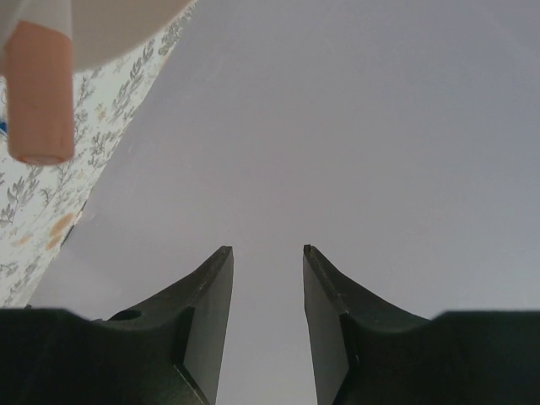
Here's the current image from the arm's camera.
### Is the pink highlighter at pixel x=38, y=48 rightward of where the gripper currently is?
No.

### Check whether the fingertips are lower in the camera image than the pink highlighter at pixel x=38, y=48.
Yes.

